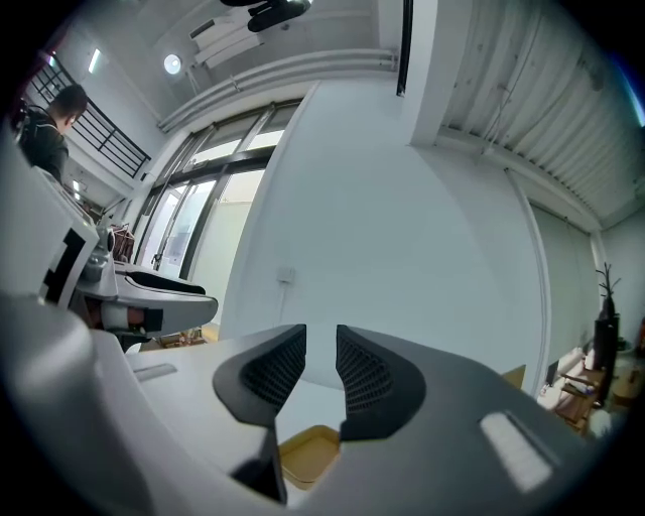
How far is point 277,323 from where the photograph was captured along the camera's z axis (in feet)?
2.518

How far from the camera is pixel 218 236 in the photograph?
57.49 inches

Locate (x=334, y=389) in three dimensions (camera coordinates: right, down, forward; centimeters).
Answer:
(5.1, 60.6, 52.8)

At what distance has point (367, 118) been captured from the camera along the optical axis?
47.80 inches

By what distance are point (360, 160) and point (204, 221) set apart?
1792mm

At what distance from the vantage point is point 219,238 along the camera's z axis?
1448 millimetres

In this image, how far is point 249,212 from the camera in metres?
1.012

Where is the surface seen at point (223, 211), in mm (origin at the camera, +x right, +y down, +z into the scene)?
(-1160, -469, 1567)

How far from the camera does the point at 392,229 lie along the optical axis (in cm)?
83.0

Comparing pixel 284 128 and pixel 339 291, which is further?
pixel 284 128

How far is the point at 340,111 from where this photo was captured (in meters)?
1.329

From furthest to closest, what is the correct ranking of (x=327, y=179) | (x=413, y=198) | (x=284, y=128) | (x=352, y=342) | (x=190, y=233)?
1. (x=284, y=128)
2. (x=190, y=233)
3. (x=327, y=179)
4. (x=413, y=198)
5. (x=352, y=342)

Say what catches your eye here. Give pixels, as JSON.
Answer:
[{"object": "container", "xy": [307, 454]}]

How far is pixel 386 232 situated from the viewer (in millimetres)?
829

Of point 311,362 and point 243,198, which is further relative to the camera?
point 243,198

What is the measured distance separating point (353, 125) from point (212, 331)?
2.351m

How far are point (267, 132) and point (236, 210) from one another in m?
1.612

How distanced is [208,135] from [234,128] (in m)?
0.880
